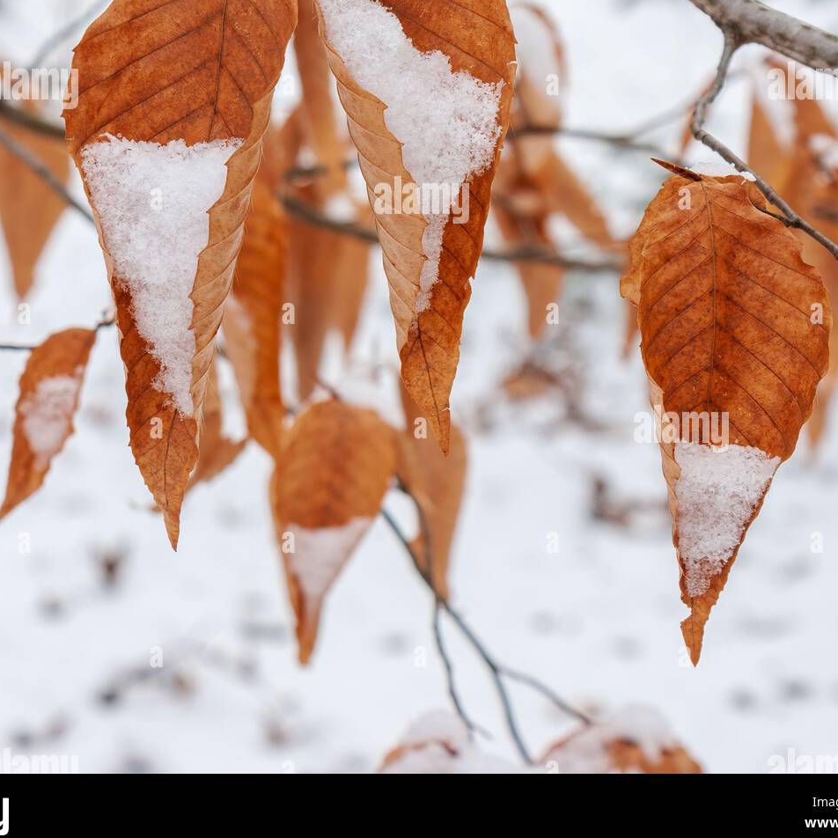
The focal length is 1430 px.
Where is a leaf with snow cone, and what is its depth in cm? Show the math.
Location: (724, 363)
Endpoints: (694, 661), (724, 180)
Span in pixels = √((724 − 694)² + (661 − 180)²) = 482 px
Real span ≈ 6.7 cm
Distance from the camera = focal length × real span / span in pixels = 1430 × 6.7 / 482 = 19.9 cm
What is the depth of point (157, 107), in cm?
18.4
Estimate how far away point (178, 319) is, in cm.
18.9
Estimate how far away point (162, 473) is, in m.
0.19
